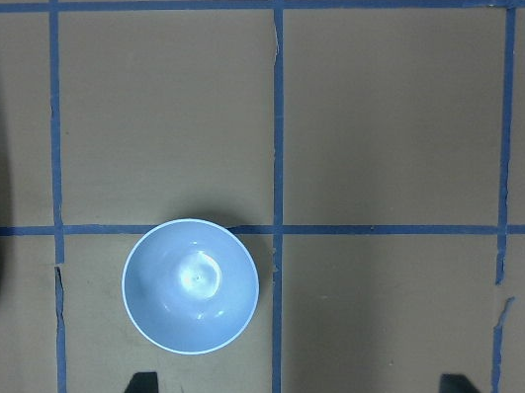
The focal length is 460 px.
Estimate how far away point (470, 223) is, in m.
0.49
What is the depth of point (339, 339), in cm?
51.1
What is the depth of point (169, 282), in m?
0.51
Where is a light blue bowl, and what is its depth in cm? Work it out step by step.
Pixel: (190, 284)
Edge pixels: (122, 286), (258, 286)
Size in pixels = 258 − 122 = 136 px
Real size ≈ 13.8 cm
Depth = focal length × real size ÷ size in pixels = 460 × 13.8 ÷ 136 = 46.7 cm
